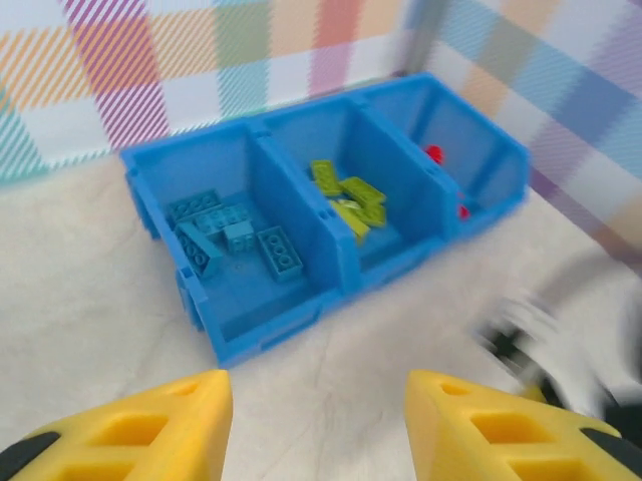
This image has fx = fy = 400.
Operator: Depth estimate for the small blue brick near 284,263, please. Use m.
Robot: Somewhere near 0.468 m.
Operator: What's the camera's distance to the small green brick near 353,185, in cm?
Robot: That's 55.7 cm.
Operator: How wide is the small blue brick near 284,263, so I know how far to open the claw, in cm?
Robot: I'd estimate 3.6 cm.
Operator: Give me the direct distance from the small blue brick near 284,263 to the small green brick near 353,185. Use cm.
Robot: Straight line: 16.4 cm.
